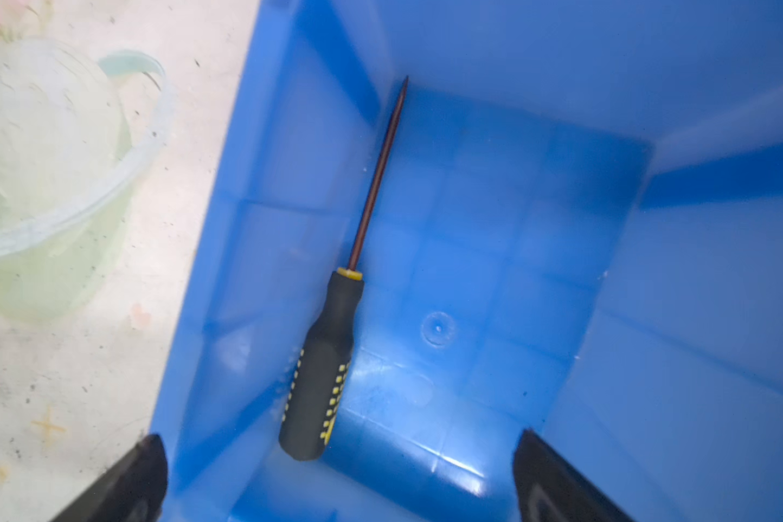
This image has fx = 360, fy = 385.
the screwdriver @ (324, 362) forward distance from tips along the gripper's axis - 7.7 cm
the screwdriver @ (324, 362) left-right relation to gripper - Left
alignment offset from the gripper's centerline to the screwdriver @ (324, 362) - Left: 1.0 cm, then down: 5.0 cm
